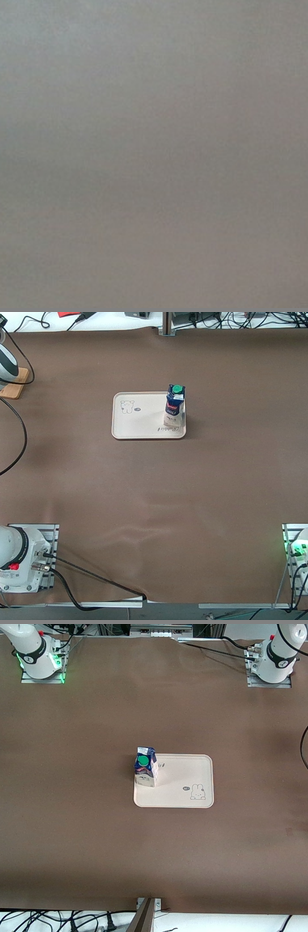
In this photo, does pixel column 62, row 265 lie less than 20 inches from the point the shot was taken from?
(A) No
(B) Yes
-> A
Camera-to-pixel column 201, row 151 range?
(A) 5.2 inches
(B) 22.2 inches
(C) 10.8 inches
(D) 2.5 inches
-> B
How much distance separates the camera from pixel column 149, row 105?
(A) 11.3 inches
(B) 16.0 inches
(C) 22.4 inches
(D) 8.1 inches
-> C
What's the camera's distance to pixel column 210, row 177?
(A) 22.2 inches
(B) 220.4 inches
(C) 47.8 inches
(D) 102.6 inches
-> A
